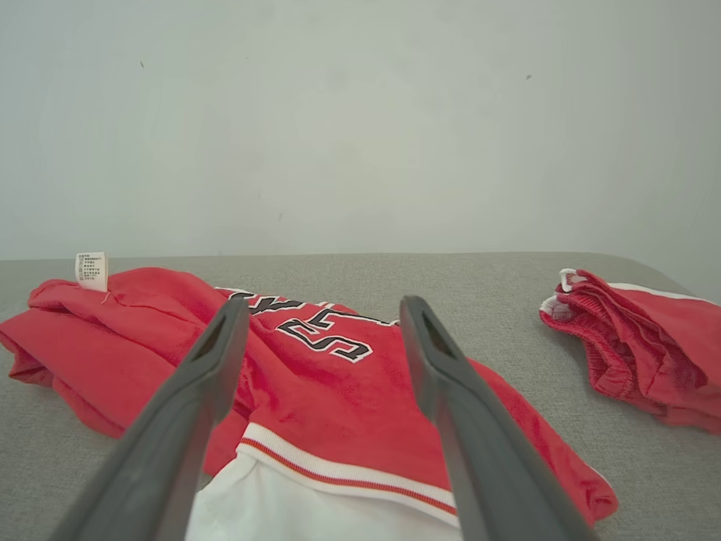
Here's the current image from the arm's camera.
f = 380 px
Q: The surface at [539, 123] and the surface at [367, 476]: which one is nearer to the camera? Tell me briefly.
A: The surface at [367, 476].
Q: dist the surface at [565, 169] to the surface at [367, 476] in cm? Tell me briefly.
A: 59.4 cm
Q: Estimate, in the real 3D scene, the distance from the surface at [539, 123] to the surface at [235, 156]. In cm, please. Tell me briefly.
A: Straight line: 46.9 cm.
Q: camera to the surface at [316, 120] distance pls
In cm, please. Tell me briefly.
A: Maybe 58.6 cm.
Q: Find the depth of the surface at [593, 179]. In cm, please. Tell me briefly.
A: Roughly 61.8 cm.
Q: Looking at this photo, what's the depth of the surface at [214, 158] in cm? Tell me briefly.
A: It's roughly 60.7 cm from the lens.
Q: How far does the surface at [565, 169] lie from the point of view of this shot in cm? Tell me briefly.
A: Depth: 61.3 cm.
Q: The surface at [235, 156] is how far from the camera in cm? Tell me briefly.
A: Around 60.7 cm.
